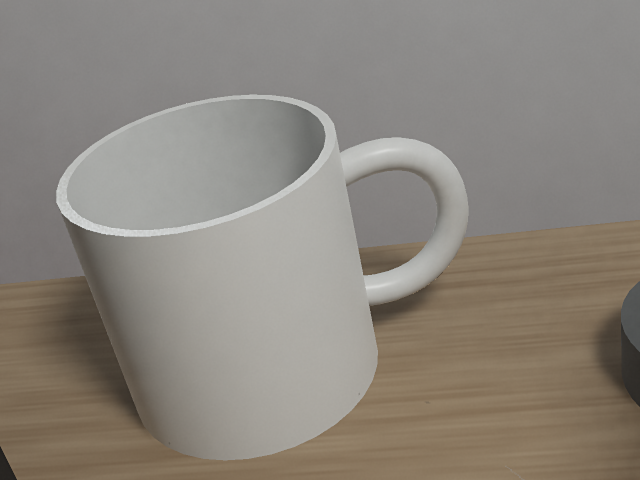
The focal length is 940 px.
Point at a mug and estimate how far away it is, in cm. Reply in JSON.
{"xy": [251, 282], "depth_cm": 24.8}
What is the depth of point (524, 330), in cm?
30.5
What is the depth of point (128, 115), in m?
0.67
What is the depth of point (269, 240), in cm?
24.5
